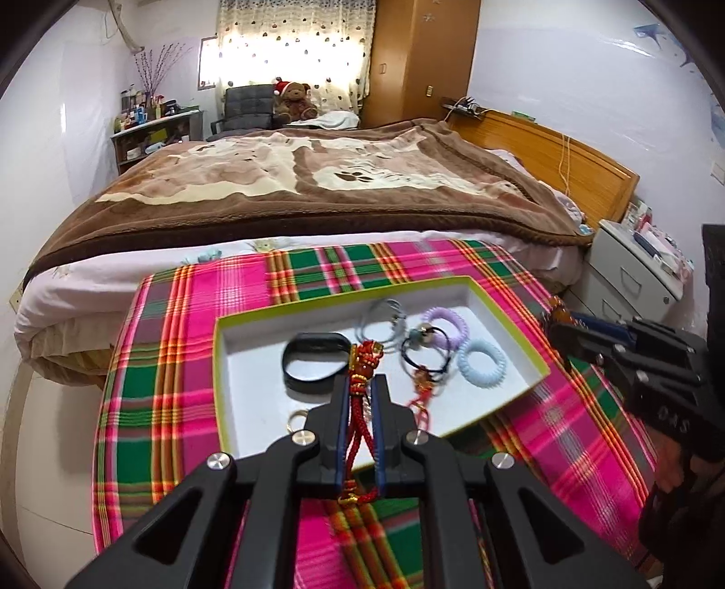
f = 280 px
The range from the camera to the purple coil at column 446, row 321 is 0.296 m.
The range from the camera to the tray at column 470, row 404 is 0.224 m.
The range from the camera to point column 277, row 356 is 0.240 m.
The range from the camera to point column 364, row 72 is 1.797 m.
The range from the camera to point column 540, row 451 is 0.190 m.
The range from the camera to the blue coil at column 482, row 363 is 0.259 m.
